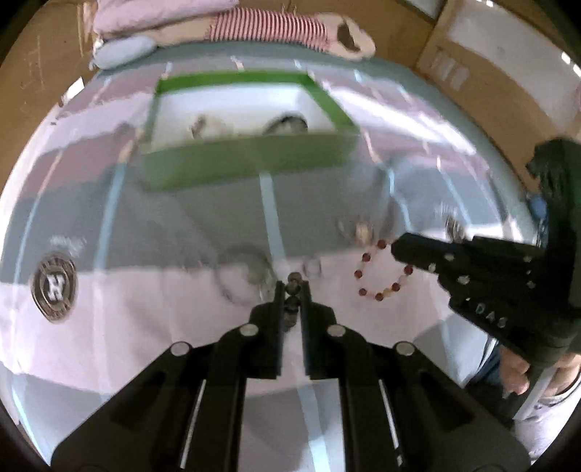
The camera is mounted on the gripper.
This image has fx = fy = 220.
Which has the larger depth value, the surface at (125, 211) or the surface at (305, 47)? The surface at (305, 47).
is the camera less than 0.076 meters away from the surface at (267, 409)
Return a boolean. False
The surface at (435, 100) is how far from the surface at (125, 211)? 1.259 meters.
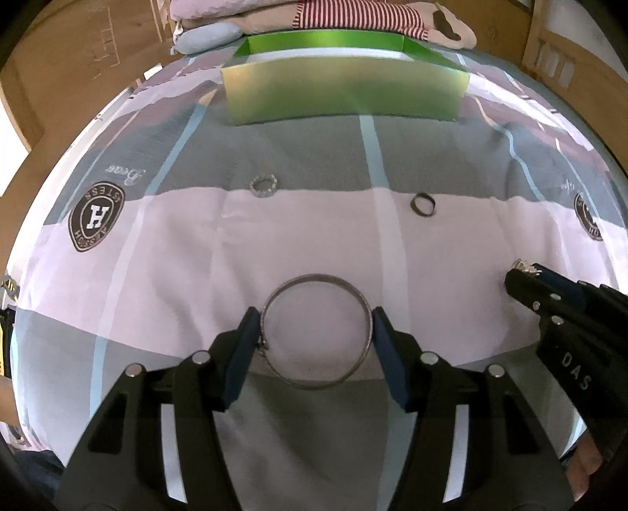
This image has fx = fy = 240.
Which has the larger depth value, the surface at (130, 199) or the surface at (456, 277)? The surface at (130, 199).
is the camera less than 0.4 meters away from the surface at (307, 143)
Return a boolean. True
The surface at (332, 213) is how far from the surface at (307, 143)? 0.086 meters.
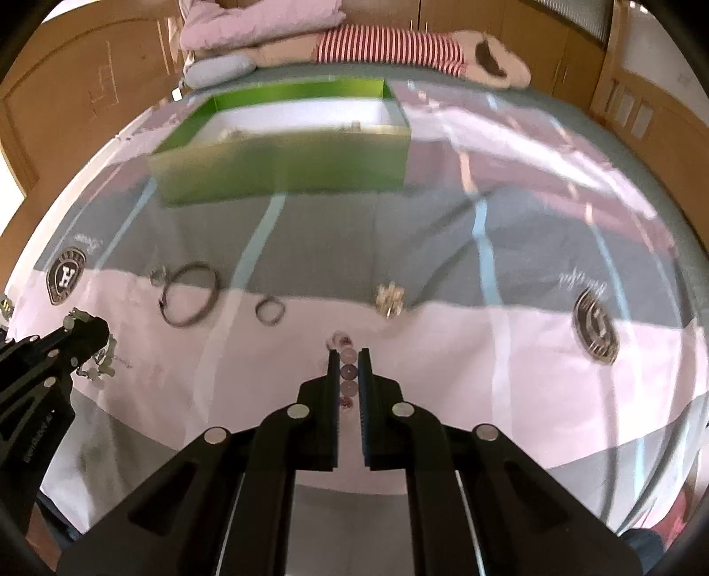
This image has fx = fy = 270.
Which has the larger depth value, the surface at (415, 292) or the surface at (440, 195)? The surface at (440, 195).
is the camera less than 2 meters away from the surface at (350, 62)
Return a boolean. True
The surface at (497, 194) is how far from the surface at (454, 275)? 0.127 meters.
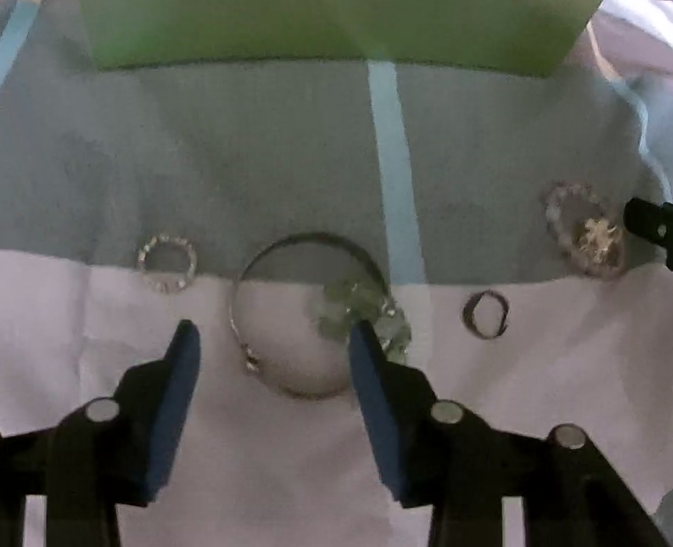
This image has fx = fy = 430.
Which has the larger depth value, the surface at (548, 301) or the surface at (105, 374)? The surface at (548, 301).
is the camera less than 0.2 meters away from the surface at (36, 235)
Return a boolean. True
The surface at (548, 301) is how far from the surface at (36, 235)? 0.216 meters.
